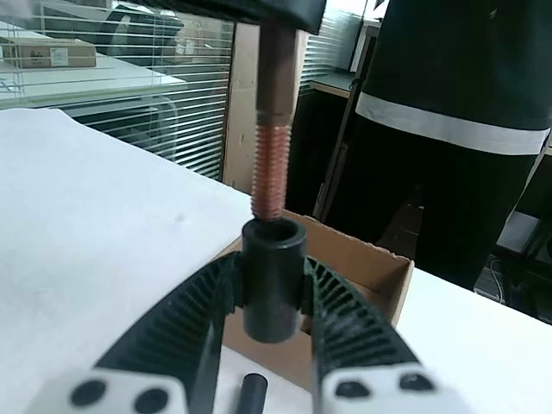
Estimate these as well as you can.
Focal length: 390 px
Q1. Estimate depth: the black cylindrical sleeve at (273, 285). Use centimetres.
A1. 12.6

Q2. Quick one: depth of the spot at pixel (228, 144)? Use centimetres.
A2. 115.6

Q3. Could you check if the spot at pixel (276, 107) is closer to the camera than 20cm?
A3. yes

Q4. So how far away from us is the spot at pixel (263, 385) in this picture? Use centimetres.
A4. 26.6

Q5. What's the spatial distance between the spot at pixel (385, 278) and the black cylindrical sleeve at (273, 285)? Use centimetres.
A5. 29.1

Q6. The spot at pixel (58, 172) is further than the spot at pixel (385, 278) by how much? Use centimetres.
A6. 10.6

